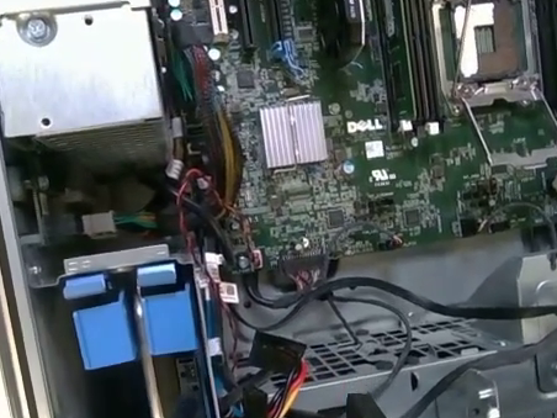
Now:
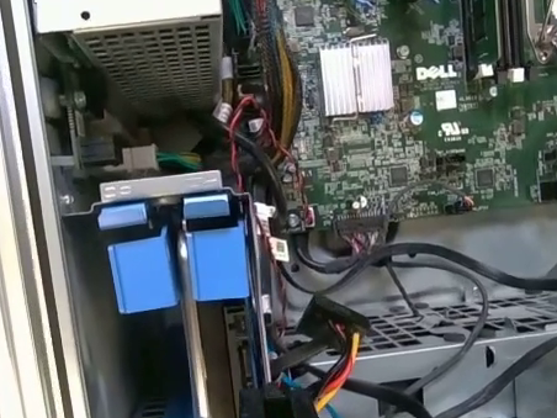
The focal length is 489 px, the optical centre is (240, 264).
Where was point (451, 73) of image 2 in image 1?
[378, 126]
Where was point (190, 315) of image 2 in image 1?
[147, 363]
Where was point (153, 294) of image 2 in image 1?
[113, 350]
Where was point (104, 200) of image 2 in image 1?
[68, 273]
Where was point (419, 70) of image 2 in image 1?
[350, 124]
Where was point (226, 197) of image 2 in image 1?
[173, 267]
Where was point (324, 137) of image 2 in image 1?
[267, 186]
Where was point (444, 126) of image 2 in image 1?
[374, 172]
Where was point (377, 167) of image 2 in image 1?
[316, 211]
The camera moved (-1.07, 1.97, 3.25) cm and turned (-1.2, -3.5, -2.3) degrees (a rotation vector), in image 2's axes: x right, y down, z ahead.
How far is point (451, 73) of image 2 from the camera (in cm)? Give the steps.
Same point in image 1: (378, 126)
Lens distortion: small
Without the rotation = (378, 126) rotated by (1.2, 3.5, 2.3) degrees = (418, 118)
Shift in y = 118 − 73 = 45 px
Pixels from centre = 118 − 264 = -146 px
Depth = (focal length × move down − pixels from centre × move ahead) ÷ shift = (489 × 1.97 − (-146) × 3.25) ÷ 45 = (963.33 − (-474.5)) ÷ 45 = 1437.83 ÷ 45 = 32.0 cm
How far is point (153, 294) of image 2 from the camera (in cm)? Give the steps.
Same point in image 1: (113, 350)
Lens distortion: small
Without the rotation = (113, 350) rotated by (1.2, 3.5, 2.3) degrees = (142, 334)
Shift in y = 334 − 294 = 40 px
Pixels from centre = 334 − 264 = 70 px
Depth = (focal length × move down − pixels from centre × move ahead) ÷ shift = (489 × 1.97 − 70 × 3.25) ÷ 40 = (963.33 − 227.5) ÷ 40 = 735.83 ÷ 40 = 18.4 cm
